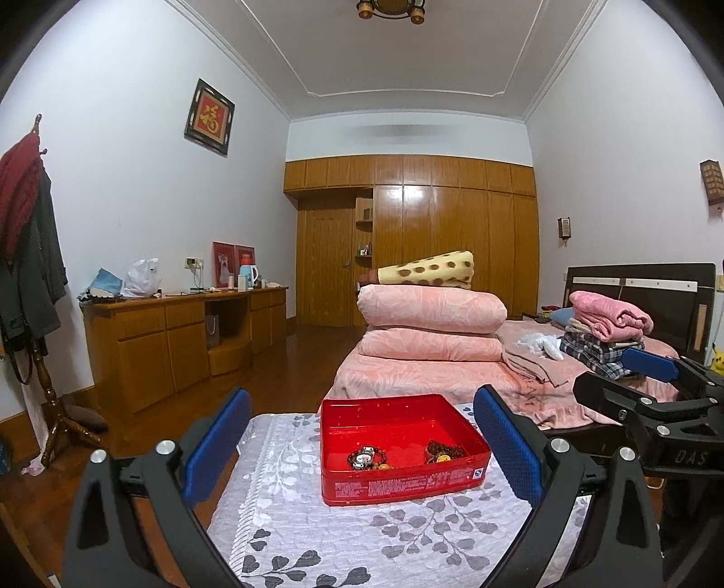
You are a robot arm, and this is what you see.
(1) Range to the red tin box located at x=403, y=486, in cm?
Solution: Approx. 31.6 cm.
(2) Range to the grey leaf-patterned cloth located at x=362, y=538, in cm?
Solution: Approx. 24.9 cm.
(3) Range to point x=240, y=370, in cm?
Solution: Approx. 206.0 cm.
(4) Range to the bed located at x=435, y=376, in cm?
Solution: Approx. 100.8 cm.
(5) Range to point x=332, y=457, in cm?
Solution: Approx. 43.0 cm.
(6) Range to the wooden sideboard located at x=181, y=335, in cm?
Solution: Approx. 148.6 cm.
